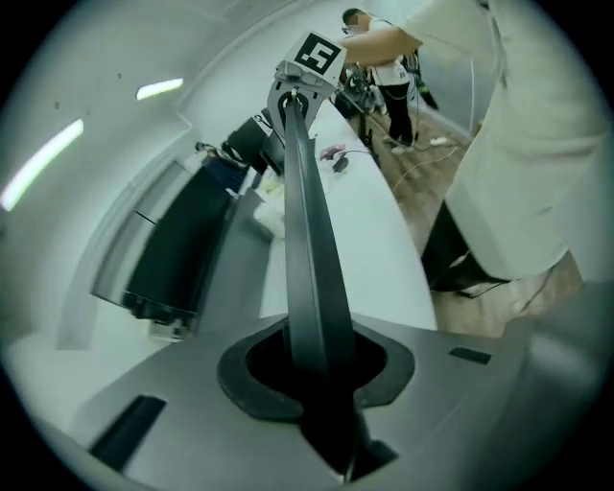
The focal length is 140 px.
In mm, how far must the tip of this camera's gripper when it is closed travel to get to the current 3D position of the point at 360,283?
356

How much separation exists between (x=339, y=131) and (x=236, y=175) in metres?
1.162

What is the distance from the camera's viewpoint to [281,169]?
3.281ft

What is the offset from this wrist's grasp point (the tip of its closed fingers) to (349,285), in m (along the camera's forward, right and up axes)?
(0.327, 0.118, -0.083)

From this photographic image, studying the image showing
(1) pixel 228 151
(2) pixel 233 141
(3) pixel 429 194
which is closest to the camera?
(2) pixel 233 141

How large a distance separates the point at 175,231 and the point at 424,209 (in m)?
1.702

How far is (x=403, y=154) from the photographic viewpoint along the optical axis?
5.032ft

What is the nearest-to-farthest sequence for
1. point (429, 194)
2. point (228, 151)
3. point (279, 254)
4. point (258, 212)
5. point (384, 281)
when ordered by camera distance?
point (384, 281), point (258, 212), point (279, 254), point (429, 194), point (228, 151)

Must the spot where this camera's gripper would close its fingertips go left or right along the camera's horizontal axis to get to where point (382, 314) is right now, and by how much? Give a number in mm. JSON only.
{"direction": "right", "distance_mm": 192}

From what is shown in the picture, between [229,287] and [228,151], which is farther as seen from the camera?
[228,151]

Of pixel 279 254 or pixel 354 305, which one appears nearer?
pixel 354 305

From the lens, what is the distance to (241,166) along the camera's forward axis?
60.23 inches

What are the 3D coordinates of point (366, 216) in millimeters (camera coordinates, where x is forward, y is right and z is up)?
(534, 217, 99)

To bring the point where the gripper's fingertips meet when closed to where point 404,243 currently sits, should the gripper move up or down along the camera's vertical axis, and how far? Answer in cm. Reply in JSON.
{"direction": "up", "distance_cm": 5.0}

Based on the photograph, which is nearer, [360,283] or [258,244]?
[360,283]

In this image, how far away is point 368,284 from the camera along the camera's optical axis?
411 mm

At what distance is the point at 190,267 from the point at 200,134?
4.649m

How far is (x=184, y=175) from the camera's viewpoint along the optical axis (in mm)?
2653

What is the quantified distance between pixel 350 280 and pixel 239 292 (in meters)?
0.377

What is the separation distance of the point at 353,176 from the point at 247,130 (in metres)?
0.906

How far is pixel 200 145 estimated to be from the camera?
2.881 metres

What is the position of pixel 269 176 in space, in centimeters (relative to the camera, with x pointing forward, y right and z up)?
(103.3, -30.8, 49.7)

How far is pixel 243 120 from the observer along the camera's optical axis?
2808mm

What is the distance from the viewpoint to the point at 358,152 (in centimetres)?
76.1

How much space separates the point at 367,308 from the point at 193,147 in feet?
15.867

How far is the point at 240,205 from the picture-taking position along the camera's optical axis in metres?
0.556

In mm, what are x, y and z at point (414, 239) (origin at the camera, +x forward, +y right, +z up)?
(1057, 876, 22)
